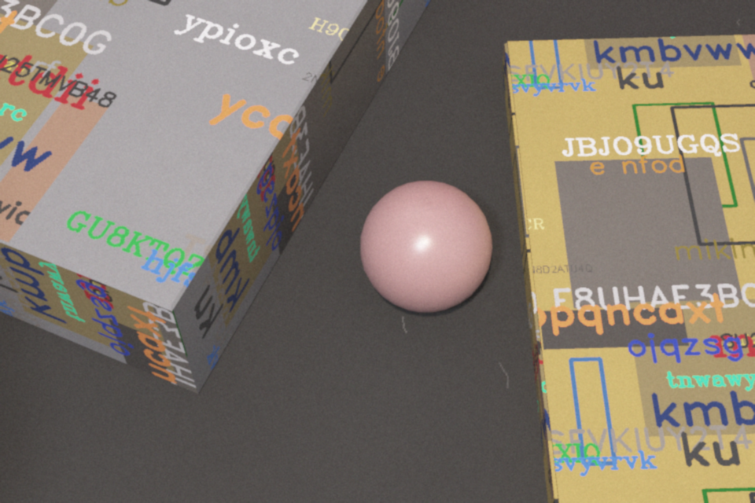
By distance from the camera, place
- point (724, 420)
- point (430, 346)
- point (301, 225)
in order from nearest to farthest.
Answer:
point (724, 420)
point (430, 346)
point (301, 225)

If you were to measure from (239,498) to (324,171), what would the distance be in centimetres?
11.4

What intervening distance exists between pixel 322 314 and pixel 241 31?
91 mm

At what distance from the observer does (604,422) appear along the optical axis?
1.098 ft

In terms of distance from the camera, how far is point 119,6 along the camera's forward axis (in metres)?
0.375

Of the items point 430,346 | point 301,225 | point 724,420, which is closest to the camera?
point 724,420

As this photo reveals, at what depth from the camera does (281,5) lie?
37.4 centimetres

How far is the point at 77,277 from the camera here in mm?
324

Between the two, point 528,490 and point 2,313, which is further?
point 2,313

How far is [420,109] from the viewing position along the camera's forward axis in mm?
416

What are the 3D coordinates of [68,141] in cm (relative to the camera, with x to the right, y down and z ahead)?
(-8.9, -3.2, 34.6)

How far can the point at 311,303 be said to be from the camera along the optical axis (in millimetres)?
373

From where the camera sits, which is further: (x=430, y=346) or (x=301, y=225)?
(x=301, y=225)

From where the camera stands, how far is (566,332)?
35.0 centimetres

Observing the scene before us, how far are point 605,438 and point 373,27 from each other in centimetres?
15.3

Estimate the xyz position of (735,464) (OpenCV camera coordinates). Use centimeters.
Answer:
(9.8, 5.9, 32.7)

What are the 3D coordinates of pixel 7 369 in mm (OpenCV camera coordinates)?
(-112, 36, 362)

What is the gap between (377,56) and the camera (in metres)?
0.406

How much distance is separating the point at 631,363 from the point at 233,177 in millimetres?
126

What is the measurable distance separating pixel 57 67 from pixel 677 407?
0.685 ft

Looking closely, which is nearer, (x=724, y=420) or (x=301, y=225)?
(x=724, y=420)

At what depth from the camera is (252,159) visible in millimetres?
341

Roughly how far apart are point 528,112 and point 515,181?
0.024m
